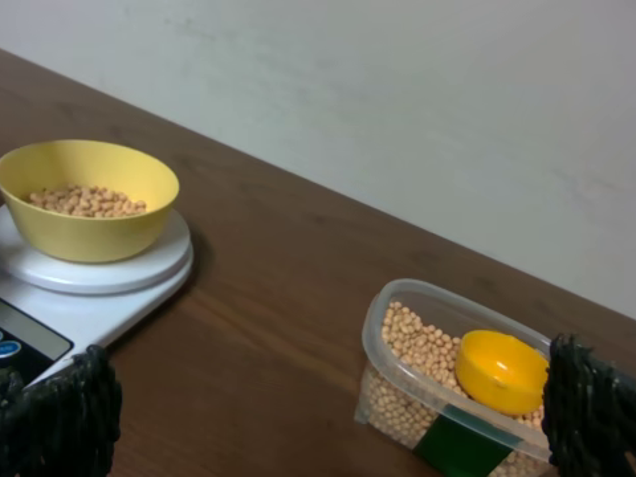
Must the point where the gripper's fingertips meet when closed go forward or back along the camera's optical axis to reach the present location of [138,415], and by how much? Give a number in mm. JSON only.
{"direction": "forward", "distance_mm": 168}

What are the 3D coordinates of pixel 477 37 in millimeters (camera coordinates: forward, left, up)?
(507, -191, 240)

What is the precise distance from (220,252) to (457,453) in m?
0.274

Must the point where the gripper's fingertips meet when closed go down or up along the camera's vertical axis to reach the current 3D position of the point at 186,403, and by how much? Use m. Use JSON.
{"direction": "down", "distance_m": 0.072}

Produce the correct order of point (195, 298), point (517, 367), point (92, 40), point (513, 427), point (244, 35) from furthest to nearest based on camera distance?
point (92, 40)
point (244, 35)
point (195, 298)
point (517, 367)
point (513, 427)

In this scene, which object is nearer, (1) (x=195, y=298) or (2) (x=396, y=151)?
(1) (x=195, y=298)

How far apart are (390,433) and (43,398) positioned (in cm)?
25.9

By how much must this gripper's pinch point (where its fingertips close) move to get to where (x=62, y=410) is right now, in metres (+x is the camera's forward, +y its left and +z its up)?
(-0.016, 0.048, 0.003)

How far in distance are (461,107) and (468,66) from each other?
49 millimetres

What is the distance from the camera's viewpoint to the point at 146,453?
24.5 centimetres

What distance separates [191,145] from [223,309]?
35.7cm

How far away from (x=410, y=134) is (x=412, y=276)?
199 millimetres

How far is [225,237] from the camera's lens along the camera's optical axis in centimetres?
45.4

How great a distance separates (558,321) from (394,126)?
321mm

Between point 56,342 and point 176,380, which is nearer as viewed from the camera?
point 56,342

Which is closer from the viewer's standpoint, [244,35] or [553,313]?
[553,313]

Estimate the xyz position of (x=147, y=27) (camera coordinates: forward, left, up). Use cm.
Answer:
(61.8, 24.6, 30.5)

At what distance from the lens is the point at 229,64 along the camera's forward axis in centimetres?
60.3

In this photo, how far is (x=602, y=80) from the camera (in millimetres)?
490

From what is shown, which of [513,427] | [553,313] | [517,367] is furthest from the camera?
[553,313]

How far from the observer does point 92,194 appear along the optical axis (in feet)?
1.169

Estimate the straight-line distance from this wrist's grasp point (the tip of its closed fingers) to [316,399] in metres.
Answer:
0.230

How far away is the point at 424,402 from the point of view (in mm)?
251

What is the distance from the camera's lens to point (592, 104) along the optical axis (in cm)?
50.2

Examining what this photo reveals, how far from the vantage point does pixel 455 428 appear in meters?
0.259

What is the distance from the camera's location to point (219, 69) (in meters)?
0.611

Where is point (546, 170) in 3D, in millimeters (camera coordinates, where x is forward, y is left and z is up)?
(545, -294, 88)
